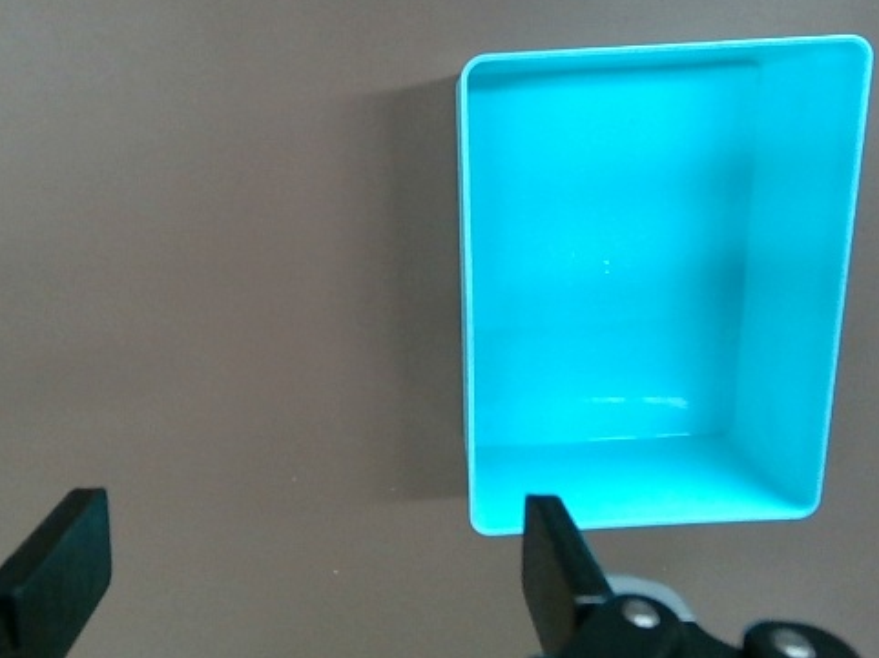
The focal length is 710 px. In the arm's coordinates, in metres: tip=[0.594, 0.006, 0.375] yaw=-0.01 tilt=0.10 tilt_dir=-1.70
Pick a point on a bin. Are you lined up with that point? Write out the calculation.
Bin: at (794, 270)
Spot straight below the gripper: (355, 223)
Error right in the picture ≈ 0.302 m
Error up in the picture ≈ -0.026 m
Picture right, in the arm's axes = (cos(yaw), sin(yaw)) = (cos(-0.01), sin(-0.01)) = (1.000, -0.010)
Picture up, in the arm's axes = (-sin(yaw), cos(yaw)) = (0.010, 1.000)
Move = error right × picture right + error up × picture up = 0.302 × (1.000, -0.010) + (-0.026) × (0.010, 1.000) = (0.302, -0.029) m
Target = tip + move = (0.594, 0.006) + (0.302, -0.029) = (0.896, -0.023) m
Distance to move = √(0.302² + (-0.029)²) = 0.303 m
Lined up (within 0.02 m)? 0.303 ≥ 0.02, so no
